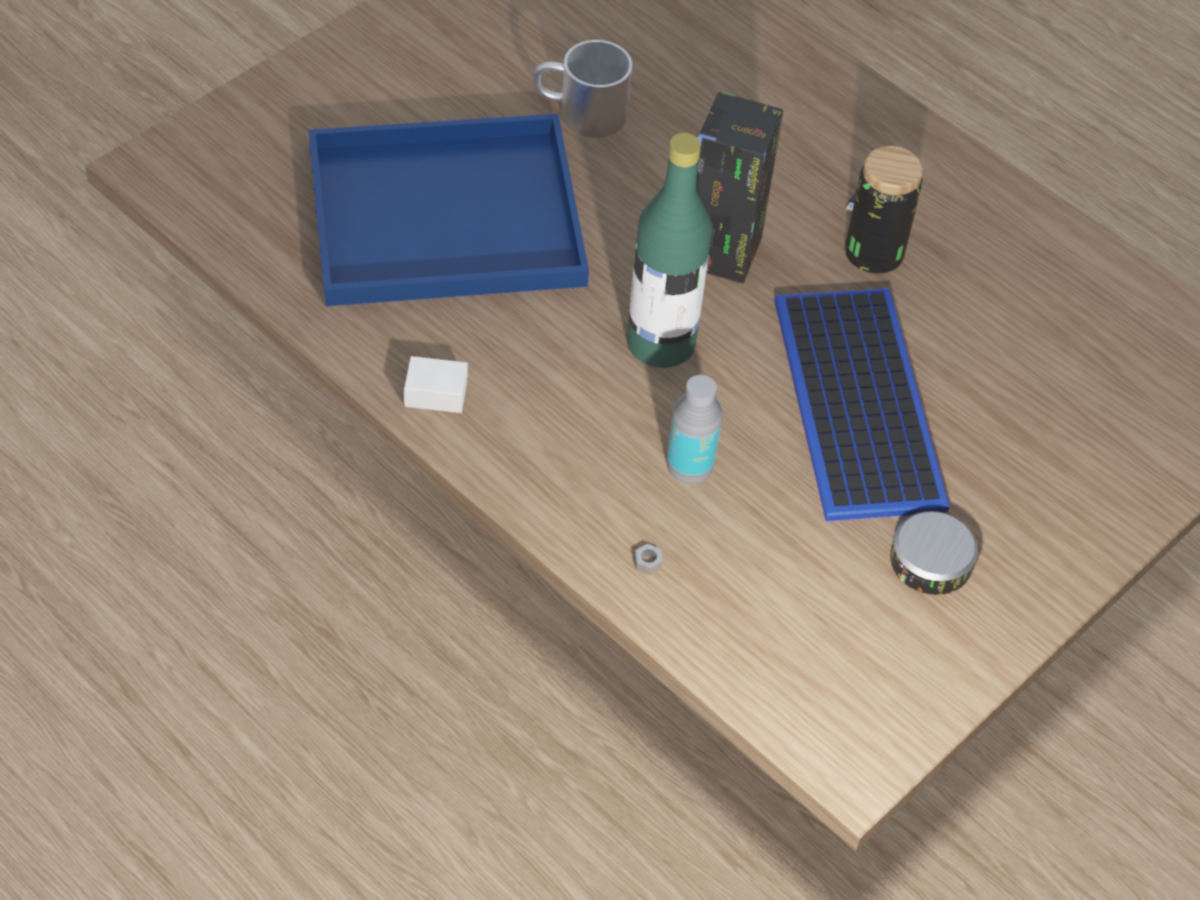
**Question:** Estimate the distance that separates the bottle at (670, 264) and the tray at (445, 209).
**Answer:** 0.36 m

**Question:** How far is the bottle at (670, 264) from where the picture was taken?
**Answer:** 2.25 m

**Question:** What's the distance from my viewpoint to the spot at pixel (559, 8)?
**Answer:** 2.73 m

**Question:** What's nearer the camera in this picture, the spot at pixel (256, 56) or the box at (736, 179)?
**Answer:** the box at (736, 179)

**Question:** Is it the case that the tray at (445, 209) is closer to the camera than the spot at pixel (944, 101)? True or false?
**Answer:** true

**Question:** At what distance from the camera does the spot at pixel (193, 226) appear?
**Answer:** 2.47 m

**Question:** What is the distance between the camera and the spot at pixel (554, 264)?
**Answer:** 2.46 m

